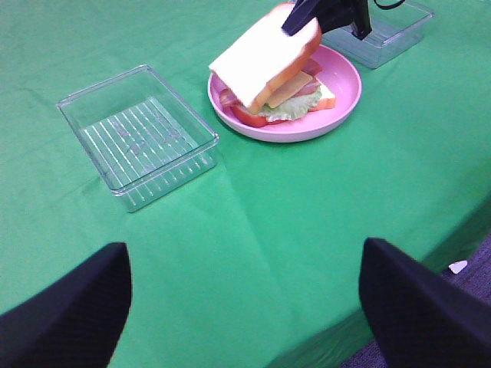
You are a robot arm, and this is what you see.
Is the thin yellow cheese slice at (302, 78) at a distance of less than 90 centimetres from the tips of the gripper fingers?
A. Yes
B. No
A
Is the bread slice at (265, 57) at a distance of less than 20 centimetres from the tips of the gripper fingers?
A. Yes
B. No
B
